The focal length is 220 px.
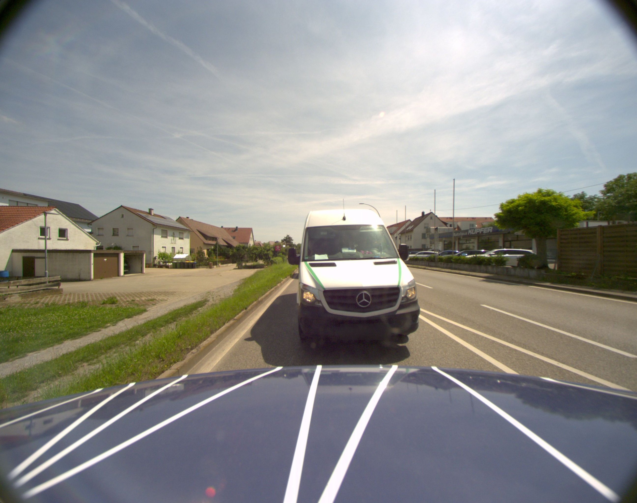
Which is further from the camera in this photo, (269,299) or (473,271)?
(473,271)

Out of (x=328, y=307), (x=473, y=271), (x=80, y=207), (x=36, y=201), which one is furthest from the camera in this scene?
(x=80, y=207)

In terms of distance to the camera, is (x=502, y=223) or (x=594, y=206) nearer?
(x=502, y=223)

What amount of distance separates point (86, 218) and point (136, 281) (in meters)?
29.9

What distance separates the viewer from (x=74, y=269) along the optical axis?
18301 millimetres

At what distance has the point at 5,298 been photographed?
9.60 metres

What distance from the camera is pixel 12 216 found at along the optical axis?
1946 cm

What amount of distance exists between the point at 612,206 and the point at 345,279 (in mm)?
51713

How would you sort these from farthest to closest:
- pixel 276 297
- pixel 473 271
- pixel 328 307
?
pixel 473 271
pixel 276 297
pixel 328 307

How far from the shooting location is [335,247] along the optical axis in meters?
5.30

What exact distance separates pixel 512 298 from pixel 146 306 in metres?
13.6

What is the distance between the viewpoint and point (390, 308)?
10.3 ft

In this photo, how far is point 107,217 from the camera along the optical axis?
110 feet

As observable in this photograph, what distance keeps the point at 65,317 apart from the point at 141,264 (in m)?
20.5

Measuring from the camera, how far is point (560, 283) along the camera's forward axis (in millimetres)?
8846

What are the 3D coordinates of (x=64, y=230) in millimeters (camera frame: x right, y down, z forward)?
(-26809, -2433, 23476)

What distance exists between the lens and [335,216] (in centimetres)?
500

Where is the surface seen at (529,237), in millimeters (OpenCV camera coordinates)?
(10688, -825, 11410)

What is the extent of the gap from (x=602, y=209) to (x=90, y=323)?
56.4 metres

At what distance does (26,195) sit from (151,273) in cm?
2465

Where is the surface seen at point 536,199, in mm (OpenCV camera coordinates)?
(10028, -2539, 10352)

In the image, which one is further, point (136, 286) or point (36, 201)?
point (36, 201)

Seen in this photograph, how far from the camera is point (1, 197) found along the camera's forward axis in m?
25.8
